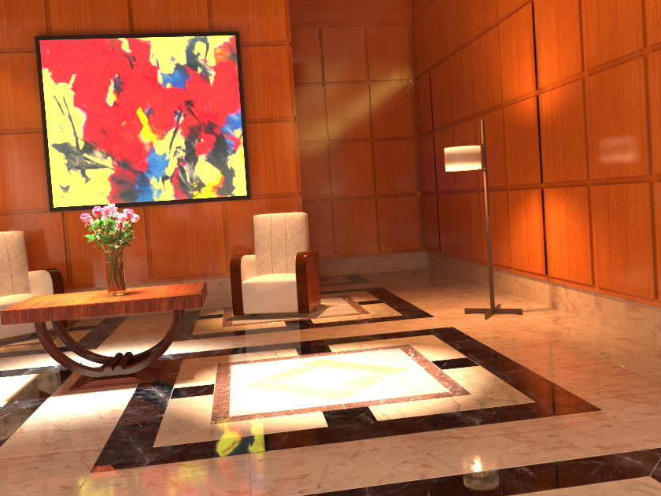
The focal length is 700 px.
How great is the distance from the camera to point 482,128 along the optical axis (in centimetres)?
581

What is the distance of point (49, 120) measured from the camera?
7.02 metres

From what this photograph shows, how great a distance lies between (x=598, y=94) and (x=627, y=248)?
113cm

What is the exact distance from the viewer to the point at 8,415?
154 inches

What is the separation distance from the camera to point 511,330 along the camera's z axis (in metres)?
5.22

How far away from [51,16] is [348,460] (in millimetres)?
5965

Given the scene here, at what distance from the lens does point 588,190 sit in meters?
5.18

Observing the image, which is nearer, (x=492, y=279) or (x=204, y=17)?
(x=492, y=279)

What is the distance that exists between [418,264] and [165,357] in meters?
5.47

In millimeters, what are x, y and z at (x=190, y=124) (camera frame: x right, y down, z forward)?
(-1444, -1276, 7200)

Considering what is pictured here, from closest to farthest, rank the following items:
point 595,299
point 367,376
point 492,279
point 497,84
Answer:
point 367,376 → point 595,299 → point 492,279 → point 497,84

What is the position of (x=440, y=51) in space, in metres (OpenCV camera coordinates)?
(1.35, -2.42, 8.48)

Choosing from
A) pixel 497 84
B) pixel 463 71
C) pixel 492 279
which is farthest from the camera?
pixel 463 71

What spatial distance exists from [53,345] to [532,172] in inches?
162

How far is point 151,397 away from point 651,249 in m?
3.22

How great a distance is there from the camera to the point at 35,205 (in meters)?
7.11

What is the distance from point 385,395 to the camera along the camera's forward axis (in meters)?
3.75

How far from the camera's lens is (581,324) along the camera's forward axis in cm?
523

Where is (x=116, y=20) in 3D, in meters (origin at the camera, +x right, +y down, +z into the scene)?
(-2.18, -2.31, 7.11)

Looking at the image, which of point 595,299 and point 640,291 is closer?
point 640,291

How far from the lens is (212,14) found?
7227 millimetres

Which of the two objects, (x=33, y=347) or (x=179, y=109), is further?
(x=179, y=109)

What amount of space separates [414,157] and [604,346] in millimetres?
5714
